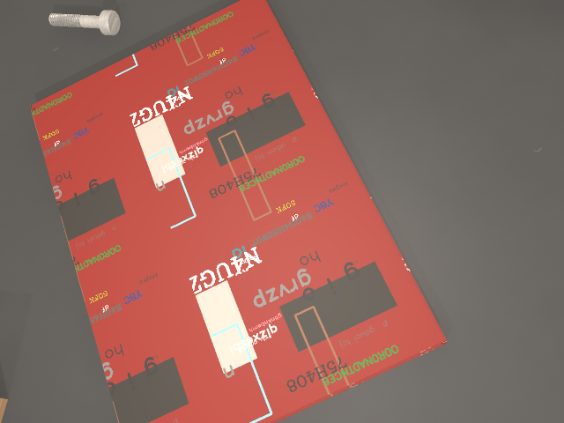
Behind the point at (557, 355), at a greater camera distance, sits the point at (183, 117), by 0.077 metres.
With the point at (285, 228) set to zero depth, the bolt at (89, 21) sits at 0.079 metres.
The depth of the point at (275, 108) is 0.346 metres.
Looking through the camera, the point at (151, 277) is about 0.326 metres away.
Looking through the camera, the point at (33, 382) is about 0.331 metres away.
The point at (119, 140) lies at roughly 0.361 metres from the camera.
